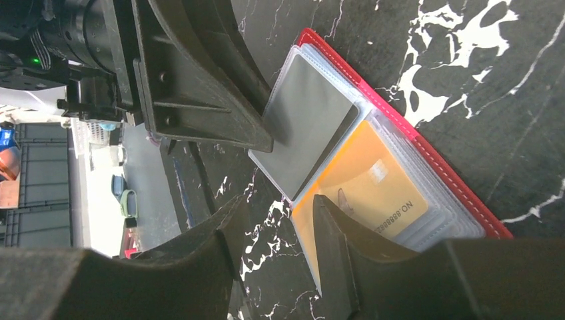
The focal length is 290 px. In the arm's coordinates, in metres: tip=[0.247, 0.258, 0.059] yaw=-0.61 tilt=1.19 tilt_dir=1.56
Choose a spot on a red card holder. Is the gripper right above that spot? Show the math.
Red card holder: pixel (466, 195)
Going straight down, the gripper lands at: (342, 193)
Offset right in the image ~ 0.071 m
Offset up in the image ~ 0.005 m
Image right, in the arm's axes = (cos(yaw), sin(yaw)) = (cos(-0.61), sin(-0.61)) = (0.820, -0.573)
Image up, in the arm's axes = (-sin(yaw), cos(yaw)) = (0.573, 0.820)
Move = offset right * image right + offset up * image up = 0.071 * (0.820, -0.573) + 0.005 * (0.573, 0.820) = (0.061, -0.037) m
New position = tip + move = (0.247, 0.258) + (0.061, -0.037) = (0.308, 0.221) m
Distance to move = sqrt(0.061**2 + (-0.037)**2) = 0.071 m
Lined up (within 0.02 m)? 0.071 >= 0.02, so no
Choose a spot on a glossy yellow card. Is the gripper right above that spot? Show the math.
Glossy yellow card: pixel (364, 187)
Going straight down, the gripper lands at: (342, 193)
Offset right in the image ~ 0.031 m
Offset up in the image ~ 0.007 m
Image right, in the arm's axes = (cos(yaw), sin(yaw)) = (cos(-0.61), sin(-0.61)) = (0.820, -0.573)
Image up, in the arm's axes = (-sin(yaw), cos(yaw)) = (0.573, 0.820)
Move = offset right * image right + offset up * image up = 0.031 * (0.820, -0.573) + 0.007 * (0.573, 0.820) = (0.029, -0.012) m
New position = tip + move = (0.247, 0.258) + (0.029, -0.012) = (0.276, 0.246) m
Distance to move = sqrt(0.029**2 + (-0.012)**2) = 0.031 m
Lined up (within 0.02 m)? 0.031 >= 0.02, so no
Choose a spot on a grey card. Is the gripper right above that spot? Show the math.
Grey card: pixel (310, 119)
Going straight down, the gripper lands at: (342, 193)
Offset right in the image ~ -0.011 m
Offset up in the image ~ 0.045 m
Image right, in the arm's axes = (cos(yaw), sin(yaw)) = (cos(-0.61), sin(-0.61)) = (0.820, -0.573)
Image up, in the arm's axes = (-sin(yaw), cos(yaw)) = (0.573, 0.820)
Move = offset right * image right + offset up * image up = -0.011 * (0.820, -0.573) + 0.045 * (0.573, 0.820) = (0.017, 0.043) m
New position = tip + move = (0.247, 0.258) + (0.017, 0.043) = (0.264, 0.301) m
Distance to move = sqrt(0.017**2 + 0.043**2) = 0.046 m
Lined up (within 0.02 m)? 0.046 >= 0.02, so no
